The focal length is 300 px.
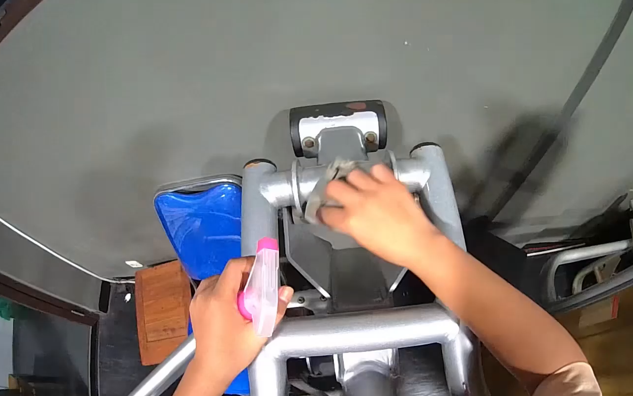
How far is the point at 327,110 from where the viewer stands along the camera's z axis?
0.540m

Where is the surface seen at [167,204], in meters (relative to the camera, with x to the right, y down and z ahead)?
(-0.432, 0.004, 0.804)

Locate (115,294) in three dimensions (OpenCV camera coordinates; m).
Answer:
(-1.281, 0.535, 1.523)

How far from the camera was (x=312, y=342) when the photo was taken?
32.0 centimetres

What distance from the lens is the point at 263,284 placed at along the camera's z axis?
0.820 feet

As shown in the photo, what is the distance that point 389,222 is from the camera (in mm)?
321

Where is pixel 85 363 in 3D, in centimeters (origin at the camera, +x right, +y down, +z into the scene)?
(-144.1, 89.6, 122.1)

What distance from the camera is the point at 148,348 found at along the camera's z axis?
3.505 feet

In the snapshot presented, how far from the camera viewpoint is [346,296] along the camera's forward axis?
77.8cm

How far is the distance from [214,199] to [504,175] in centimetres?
87.1

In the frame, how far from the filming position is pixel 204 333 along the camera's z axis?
263 millimetres

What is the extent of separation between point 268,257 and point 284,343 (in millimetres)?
128

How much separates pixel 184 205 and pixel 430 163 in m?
0.670

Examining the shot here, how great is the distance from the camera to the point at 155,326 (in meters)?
1.105

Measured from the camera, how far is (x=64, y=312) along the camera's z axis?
123.6cm

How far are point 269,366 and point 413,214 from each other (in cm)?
24.4

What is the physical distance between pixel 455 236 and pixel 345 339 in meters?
0.190

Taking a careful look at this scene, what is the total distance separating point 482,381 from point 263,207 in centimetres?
36.1
